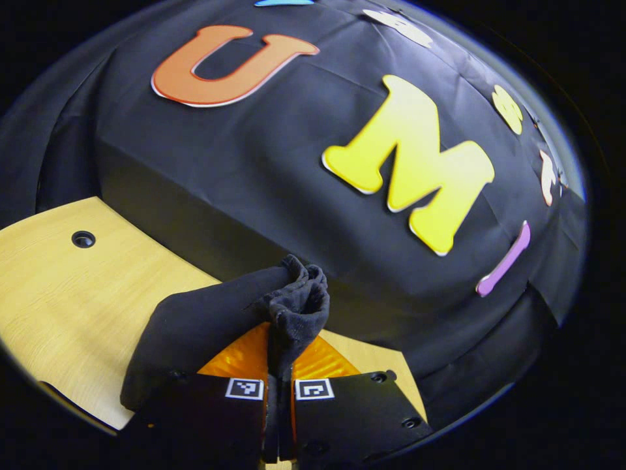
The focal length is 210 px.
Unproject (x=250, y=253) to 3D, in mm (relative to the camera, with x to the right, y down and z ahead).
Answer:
(-116, 39, 372)

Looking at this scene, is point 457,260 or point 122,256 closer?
point 122,256

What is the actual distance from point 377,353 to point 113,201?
0.891 meters

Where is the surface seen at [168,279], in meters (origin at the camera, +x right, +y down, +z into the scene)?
(-0.274, 0.098, 0.322)

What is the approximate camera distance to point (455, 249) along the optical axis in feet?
1.286

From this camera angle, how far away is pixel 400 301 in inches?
17.91

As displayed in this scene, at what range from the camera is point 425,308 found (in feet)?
1.582

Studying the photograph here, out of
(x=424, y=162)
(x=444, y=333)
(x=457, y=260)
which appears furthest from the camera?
(x=444, y=333)

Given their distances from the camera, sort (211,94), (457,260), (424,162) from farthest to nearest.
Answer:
1. (457,260)
2. (424,162)
3. (211,94)

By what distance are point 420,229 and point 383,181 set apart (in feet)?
0.429

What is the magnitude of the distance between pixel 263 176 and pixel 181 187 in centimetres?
15.0

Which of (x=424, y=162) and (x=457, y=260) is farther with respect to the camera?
(x=457, y=260)

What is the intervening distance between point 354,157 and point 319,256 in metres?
0.201

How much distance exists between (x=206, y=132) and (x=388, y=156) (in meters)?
0.303

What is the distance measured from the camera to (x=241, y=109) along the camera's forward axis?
0.863ft

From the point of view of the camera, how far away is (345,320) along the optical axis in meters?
0.479

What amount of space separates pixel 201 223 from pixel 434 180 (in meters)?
0.436

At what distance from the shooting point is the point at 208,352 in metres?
0.134

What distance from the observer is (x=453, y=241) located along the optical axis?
1.251ft

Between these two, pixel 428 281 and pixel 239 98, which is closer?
pixel 239 98

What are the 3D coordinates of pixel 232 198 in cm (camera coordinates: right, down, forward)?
(-13.1, -6.8, 32.0)

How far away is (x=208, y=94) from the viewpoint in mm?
242

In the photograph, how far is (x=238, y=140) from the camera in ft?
0.931
